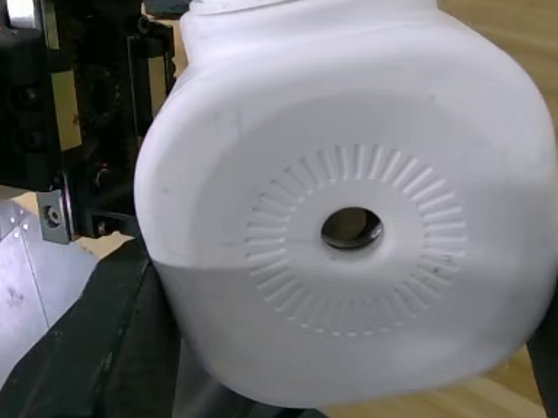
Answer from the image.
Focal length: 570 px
- the point at (152, 101)-the point at (101, 369) closer to camera: the point at (101, 369)
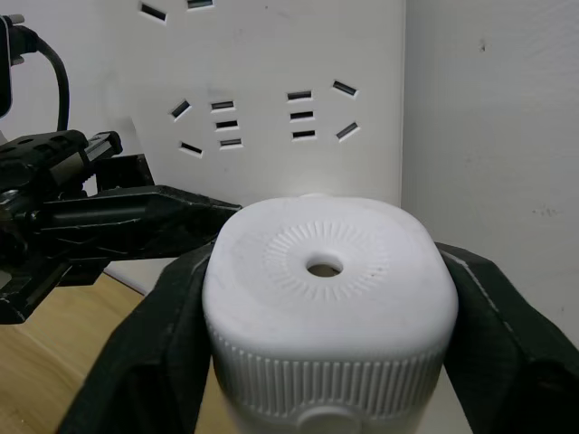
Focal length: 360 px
- the mosquito repellent heater seen at (327, 299)-the point at (349, 132) closer to camera: the mosquito repellent heater seen at (327, 299)
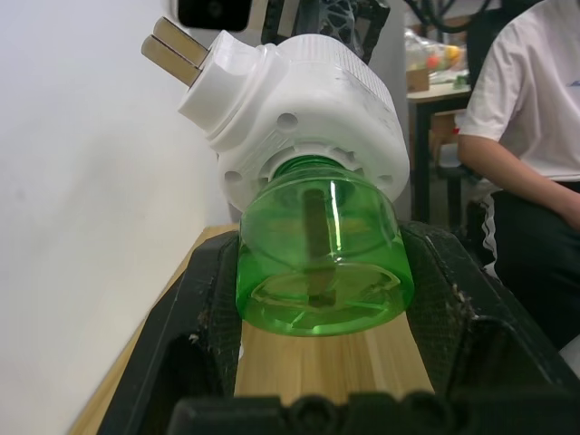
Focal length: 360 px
- the point at (373, 162)-the seated person seen at (526, 118) closer to camera: the point at (373, 162)
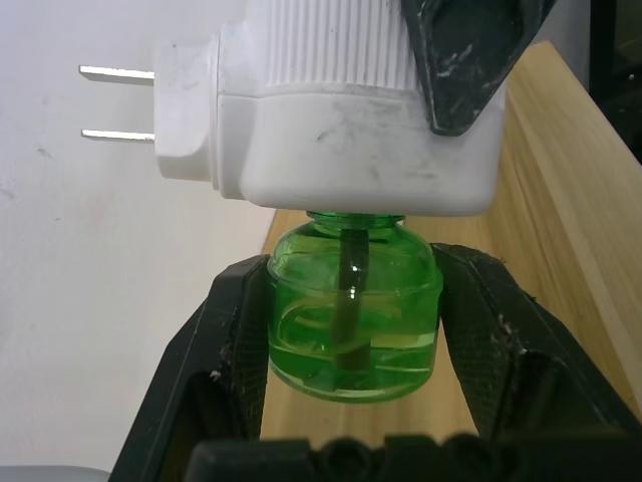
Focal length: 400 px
- the point at (415, 94)-the green bottle seen at (352, 312) closer to camera: the point at (415, 94)
